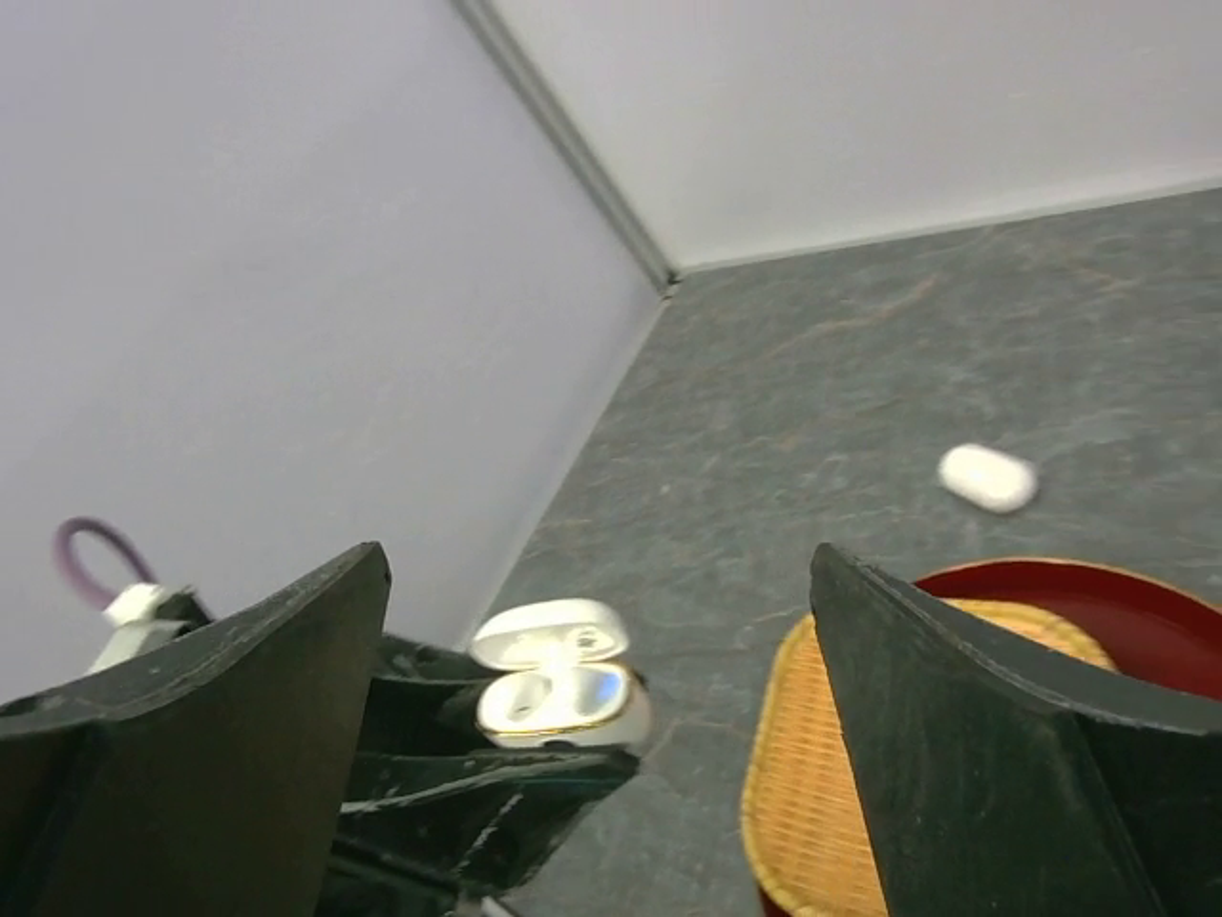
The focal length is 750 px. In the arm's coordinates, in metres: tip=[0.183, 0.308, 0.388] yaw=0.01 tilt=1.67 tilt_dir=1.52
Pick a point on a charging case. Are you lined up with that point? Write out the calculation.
Charging case: at (566, 692)
Spot straight below the gripper: below the image
Error right in the image ≈ -0.061 m
Error up in the image ≈ 0.026 m
Image right, in the arm's axes = (cos(yaw), sin(yaw)) = (cos(0.01), sin(0.01)) = (1.000, 0.010)
Image up, in the arm's axes = (-sin(yaw), cos(yaw)) = (-0.010, 1.000)
Move = error right × image right + error up × image up = -0.061 × (1.000, 0.010) + 0.026 × (-0.010, 1.000) = (-0.061, 0.025) m
New position = tip + move = (0.183, 0.308) + (-0.061, 0.025) = (0.122, 0.333) m
Length of the move = √((-0.061)² + 0.025²) = 0.066 m
Lined up (within 0.02 m)? 0.066 ≥ 0.02, so no
